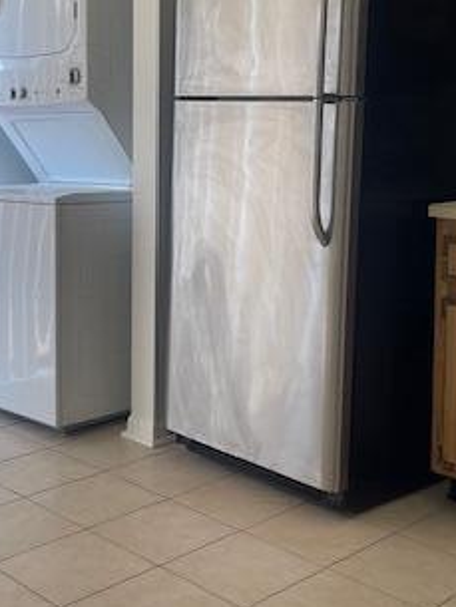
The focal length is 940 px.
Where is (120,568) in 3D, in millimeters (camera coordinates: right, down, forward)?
(-268, 654, 2456)

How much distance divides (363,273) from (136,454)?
3.62 ft

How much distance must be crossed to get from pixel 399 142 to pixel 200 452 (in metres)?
1.24

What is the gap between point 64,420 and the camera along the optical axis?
341cm

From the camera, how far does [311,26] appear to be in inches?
100

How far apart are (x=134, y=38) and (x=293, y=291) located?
44.4 inches

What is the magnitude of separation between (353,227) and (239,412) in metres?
0.71

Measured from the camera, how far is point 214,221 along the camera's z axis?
292cm

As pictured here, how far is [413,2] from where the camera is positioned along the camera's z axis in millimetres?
2602

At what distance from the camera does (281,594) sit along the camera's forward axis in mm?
2342

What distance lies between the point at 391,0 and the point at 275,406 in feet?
4.00

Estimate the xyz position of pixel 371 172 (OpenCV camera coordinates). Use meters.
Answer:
(0.40, -0.37, 2.61)

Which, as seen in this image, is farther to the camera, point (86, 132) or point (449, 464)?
point (86, 132)

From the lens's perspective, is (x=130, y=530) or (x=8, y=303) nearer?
(x=130, y=530)

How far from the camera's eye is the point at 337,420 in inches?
106

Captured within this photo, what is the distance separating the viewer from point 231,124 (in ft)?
9.24

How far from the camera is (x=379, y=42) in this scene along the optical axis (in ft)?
8.33

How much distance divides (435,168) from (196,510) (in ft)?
4.03

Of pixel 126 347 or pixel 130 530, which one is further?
pixel 126 347

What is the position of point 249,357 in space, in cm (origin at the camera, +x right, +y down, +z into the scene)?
(7, 16, 288)

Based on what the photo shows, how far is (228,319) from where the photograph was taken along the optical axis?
2923mm
